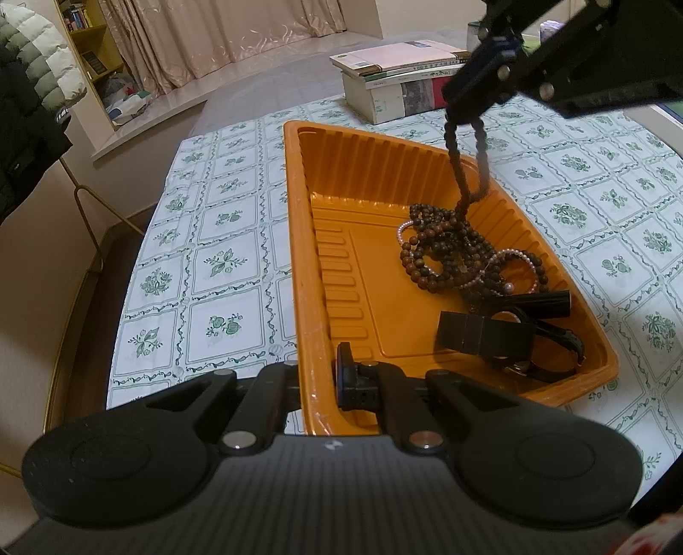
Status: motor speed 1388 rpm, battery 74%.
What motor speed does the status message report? The reported motor speed is 1388 rpm.
how far away is the orange plastic tray near column 342, row 179 from the camera in this shot Around 28.1 centimetres.
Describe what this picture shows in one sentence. A black gripper holds a corner of an orange plastic bin on a table with a floral cloth, while another dark gripper above dangles a string of dark beads over the beaded strands and black items inside.
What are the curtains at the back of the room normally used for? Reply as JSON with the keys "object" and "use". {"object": "curtains", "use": "covering a window to block light and give privacy"}
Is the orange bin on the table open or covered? Open at the top
